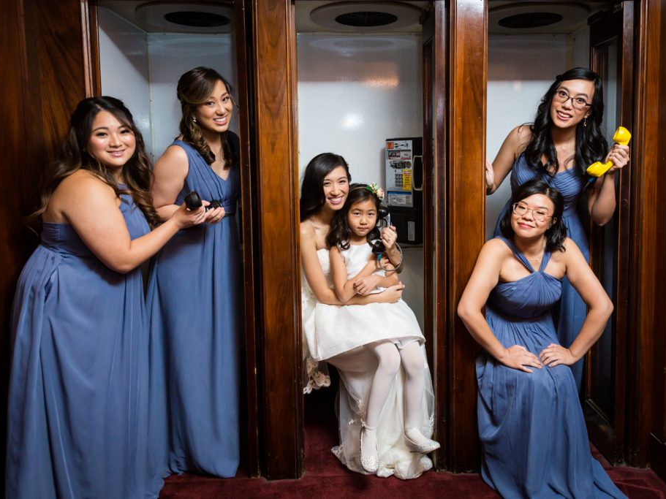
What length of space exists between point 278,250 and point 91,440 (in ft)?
3.36

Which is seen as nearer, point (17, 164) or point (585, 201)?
point (17, 164)

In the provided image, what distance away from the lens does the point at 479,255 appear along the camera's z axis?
2537 millimetres

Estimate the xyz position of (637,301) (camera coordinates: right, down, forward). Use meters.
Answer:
(1.34, 0.23, 2.61)

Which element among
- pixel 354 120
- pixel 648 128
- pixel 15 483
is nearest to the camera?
pixel 15 483

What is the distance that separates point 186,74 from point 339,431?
183 centimetres

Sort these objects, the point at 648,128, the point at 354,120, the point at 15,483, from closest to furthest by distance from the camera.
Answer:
1. the point at 15,483
2. the point at 648,128
3. the point at 354,120

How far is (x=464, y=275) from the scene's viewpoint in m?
2.57

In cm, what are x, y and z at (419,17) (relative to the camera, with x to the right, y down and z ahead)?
(42, -113, 289)

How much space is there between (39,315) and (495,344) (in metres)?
1.79

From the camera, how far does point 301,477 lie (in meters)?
2.68

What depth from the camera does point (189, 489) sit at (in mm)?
2588

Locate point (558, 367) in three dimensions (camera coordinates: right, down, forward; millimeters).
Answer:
(943, 496, 2486)

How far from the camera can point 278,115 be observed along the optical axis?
7.99ft

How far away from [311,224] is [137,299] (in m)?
0.91

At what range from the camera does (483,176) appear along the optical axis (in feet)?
8.27

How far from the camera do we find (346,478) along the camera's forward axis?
266 centimetres

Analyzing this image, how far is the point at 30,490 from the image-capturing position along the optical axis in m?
2.13

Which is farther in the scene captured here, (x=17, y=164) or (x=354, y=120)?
(x=354, y=120)

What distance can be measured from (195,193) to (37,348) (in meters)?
0.80

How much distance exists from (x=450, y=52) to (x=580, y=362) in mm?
1614

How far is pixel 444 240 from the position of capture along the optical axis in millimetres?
2579

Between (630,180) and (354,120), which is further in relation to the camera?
(354,120)
